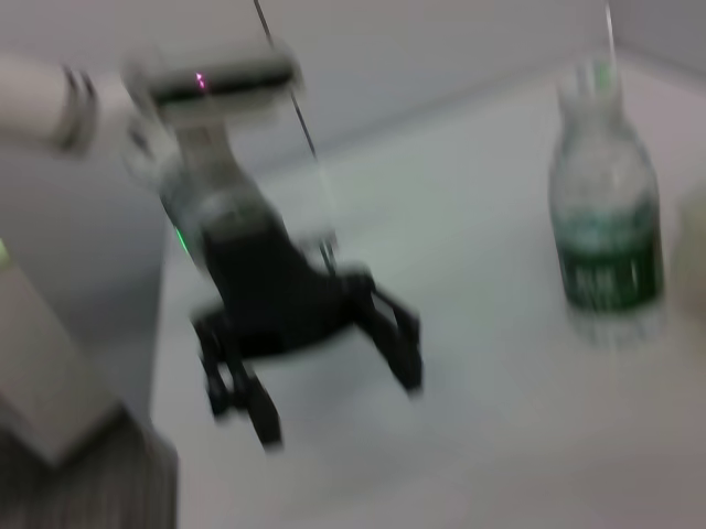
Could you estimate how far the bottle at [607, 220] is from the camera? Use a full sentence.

The camera is separated from the bottle at [607, 220] by 37.3 centimeters.

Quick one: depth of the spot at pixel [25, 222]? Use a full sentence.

The spot at pixel [25, 222] sits 83.8 centimeters from the camera.

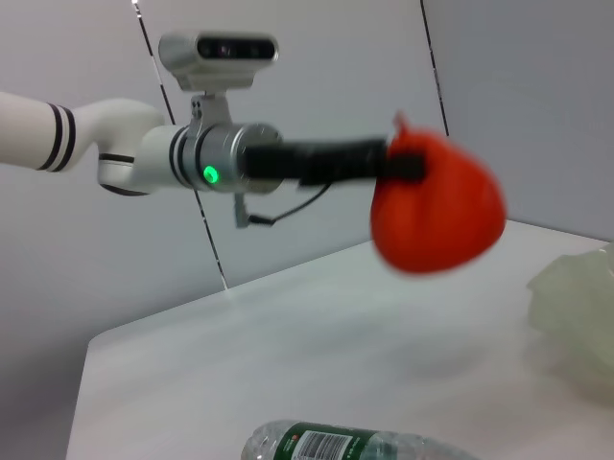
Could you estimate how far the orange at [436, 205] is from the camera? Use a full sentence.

The camera is separated from the orange at [436, 205] by 37.9 centimeters.

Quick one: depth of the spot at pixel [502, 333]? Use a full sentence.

The spot at pixel [502, 333] sits 52.5 centimeters from the camera.

